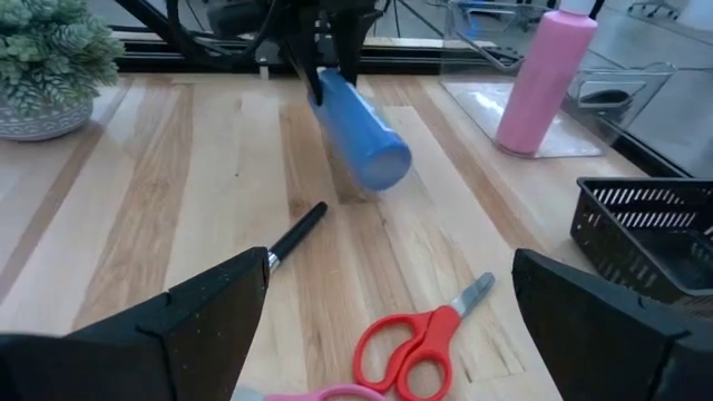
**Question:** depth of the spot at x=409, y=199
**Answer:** 33.3 centimetres.

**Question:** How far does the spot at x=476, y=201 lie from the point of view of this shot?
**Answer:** 34.1 centimetres.

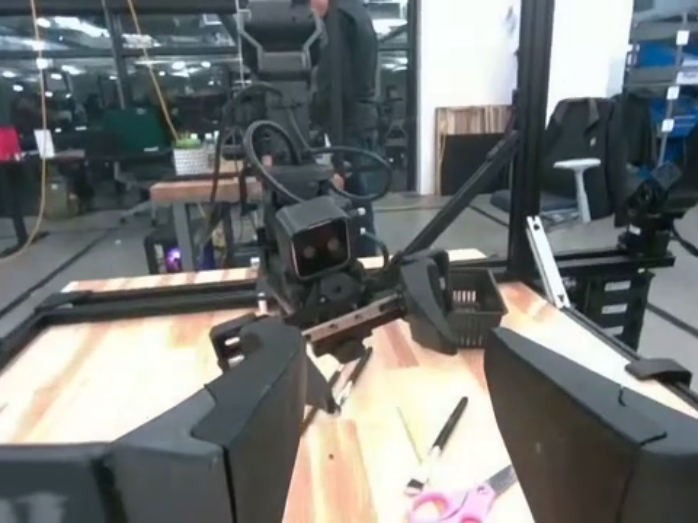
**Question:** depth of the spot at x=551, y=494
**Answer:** 7.6 centimetres.

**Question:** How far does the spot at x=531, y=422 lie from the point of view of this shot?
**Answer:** 8.3 centimetres.

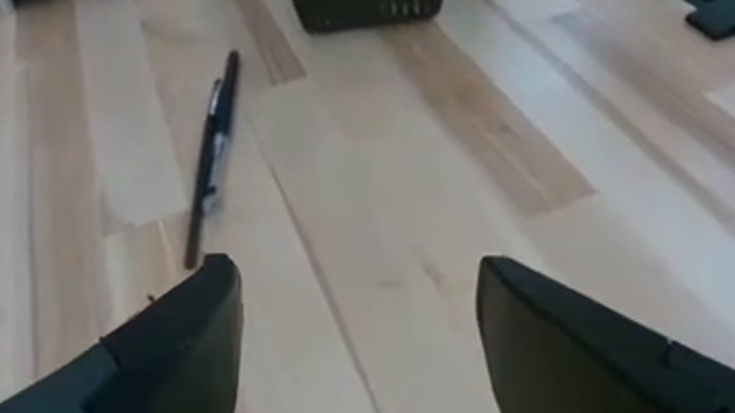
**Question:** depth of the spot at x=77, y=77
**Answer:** 41.7 centimetres.

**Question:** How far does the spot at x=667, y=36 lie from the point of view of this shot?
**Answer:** 39.6 centimetres.

